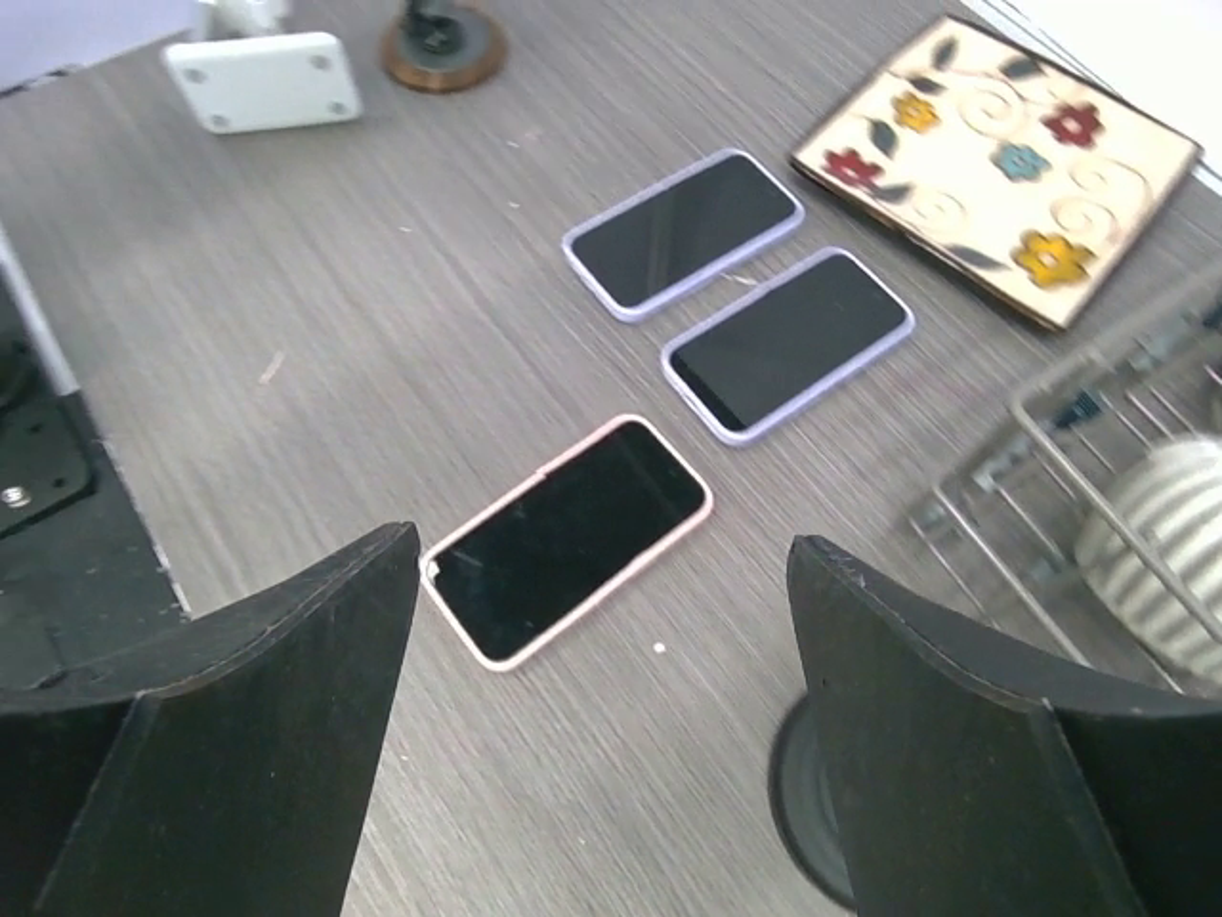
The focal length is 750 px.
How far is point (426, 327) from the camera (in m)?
0.457
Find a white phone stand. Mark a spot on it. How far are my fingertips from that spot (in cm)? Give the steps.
Where the fingertips would meet: at (599, 548), depth ≈ 14.9 cm
White phone stand: at (249, 77), depth ≈ 48.1 cm
Forward = object depth - fingertip depth = 48.1 - 14.9 = 33.2 cm
Right of the fingertips ≈ -23.4 cm
Down from the fingertips ≈ -26.5 cm
Total distance = √(forward² + right² + down²) = √(33.2² + (-23.4)² + (-26.5)²) = 48.5 cm
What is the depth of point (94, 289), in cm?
46.6
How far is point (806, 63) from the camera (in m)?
0.561
